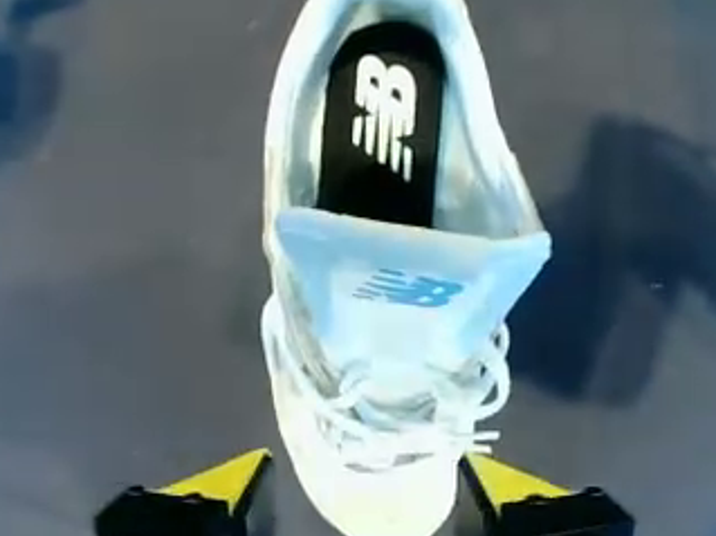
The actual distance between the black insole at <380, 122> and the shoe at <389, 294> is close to 112 mm.
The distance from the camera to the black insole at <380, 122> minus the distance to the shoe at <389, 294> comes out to 83 mm.
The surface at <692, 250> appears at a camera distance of 264 mm.
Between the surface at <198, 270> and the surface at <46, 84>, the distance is 171 mm.
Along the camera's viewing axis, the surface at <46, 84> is 247 mm out.
